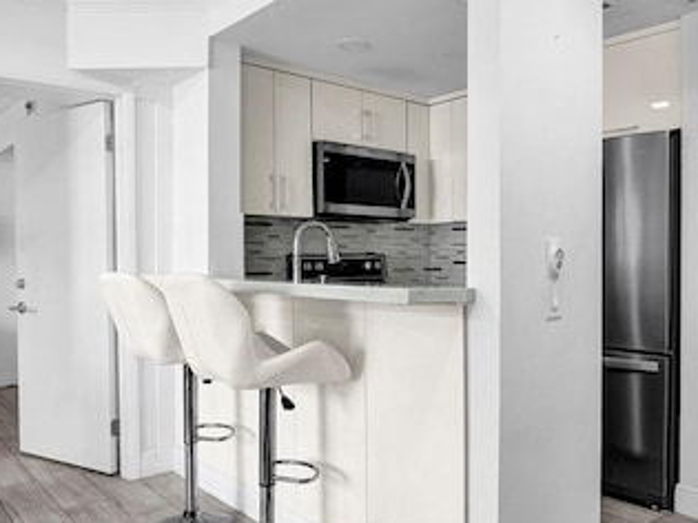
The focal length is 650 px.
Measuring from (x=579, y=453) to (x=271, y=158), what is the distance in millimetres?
2331

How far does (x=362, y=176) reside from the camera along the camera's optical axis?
4.05 metres

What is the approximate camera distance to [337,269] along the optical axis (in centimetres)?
418

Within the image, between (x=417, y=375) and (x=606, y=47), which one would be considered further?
(x=606, y=47)

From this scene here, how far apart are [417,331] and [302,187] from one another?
1.90 m

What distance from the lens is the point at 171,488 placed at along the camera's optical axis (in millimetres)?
3478

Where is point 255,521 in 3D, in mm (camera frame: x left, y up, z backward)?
(405, -1174, -2966)

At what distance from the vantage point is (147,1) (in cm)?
337

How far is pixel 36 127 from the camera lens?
13.5 feet

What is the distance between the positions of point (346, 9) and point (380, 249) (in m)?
2.00

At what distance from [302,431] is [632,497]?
1.69m

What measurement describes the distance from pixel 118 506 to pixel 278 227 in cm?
176

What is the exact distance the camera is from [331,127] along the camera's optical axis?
397 cm

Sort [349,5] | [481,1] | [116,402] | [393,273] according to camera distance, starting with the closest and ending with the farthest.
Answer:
1. [481,1]
2. [349,5]
3. [116,402]
4. [393,273]

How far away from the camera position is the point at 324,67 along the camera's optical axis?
380cm

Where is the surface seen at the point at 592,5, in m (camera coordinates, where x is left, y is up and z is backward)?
(-0.83, 0.86, -2.15)

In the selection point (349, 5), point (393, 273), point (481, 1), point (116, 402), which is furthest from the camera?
point (393, 273)

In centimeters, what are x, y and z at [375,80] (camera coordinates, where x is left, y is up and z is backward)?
(-18, 112, -409)

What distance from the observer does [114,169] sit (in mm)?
3658

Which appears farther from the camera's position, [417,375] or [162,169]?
[162,169]

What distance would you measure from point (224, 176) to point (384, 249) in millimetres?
1516

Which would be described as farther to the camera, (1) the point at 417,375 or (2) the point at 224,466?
(2) the point at 224,466

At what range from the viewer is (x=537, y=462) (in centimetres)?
197
